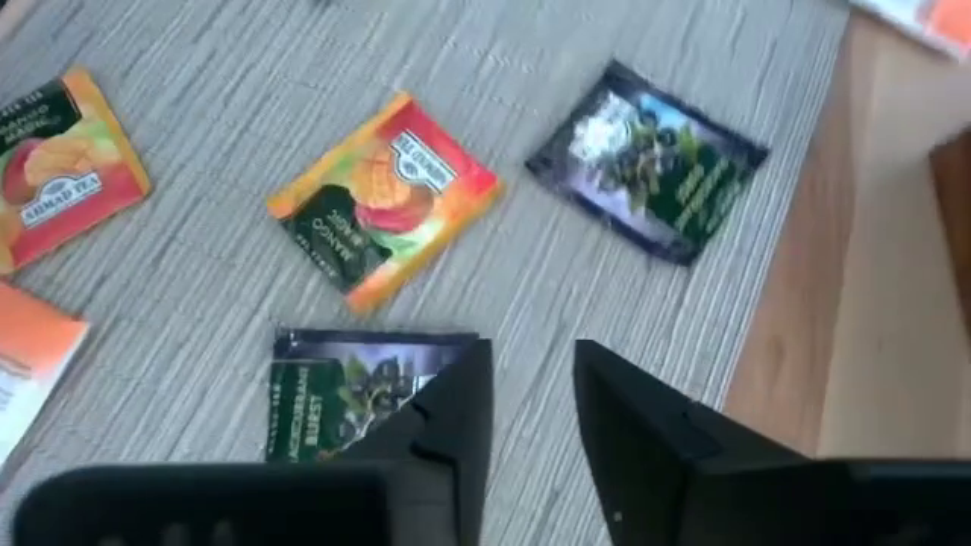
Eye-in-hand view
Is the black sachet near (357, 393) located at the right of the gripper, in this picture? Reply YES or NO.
NO
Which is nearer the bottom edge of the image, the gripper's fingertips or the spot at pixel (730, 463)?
the spot at pixel (730, 463)
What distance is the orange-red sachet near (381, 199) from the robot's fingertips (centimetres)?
11.6 centimetres
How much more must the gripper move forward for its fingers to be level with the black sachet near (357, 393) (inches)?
2.1 inches
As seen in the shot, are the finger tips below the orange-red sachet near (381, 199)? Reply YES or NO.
YES
